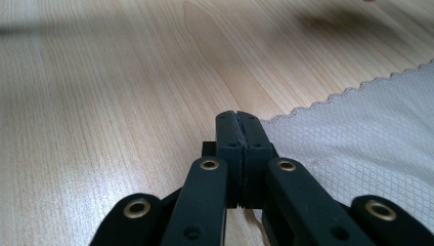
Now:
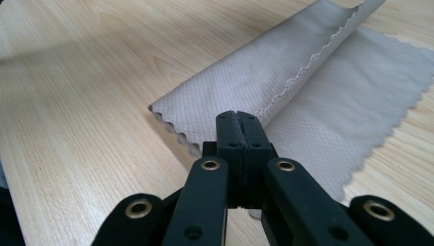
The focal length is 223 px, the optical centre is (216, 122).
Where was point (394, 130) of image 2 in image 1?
out of view
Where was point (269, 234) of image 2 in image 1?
on the gripper
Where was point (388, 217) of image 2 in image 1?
on the gripper
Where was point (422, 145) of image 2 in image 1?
out of view
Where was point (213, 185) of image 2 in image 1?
on the gripper
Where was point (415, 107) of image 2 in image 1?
out of view
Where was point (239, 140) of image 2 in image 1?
on the gripper
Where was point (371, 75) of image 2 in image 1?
out of view
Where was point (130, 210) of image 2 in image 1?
on the gripper
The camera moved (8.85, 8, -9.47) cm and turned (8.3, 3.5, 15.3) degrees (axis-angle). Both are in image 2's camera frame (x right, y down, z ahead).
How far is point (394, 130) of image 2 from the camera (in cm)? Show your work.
Match in image 1: out of view, so can't triangulate
Depth by eye ≈ 16.2 cm
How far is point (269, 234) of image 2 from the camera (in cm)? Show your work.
Match in image 1: it moves with the camera, so can't triangulate
Depth by eye ≈ 7.0 cm
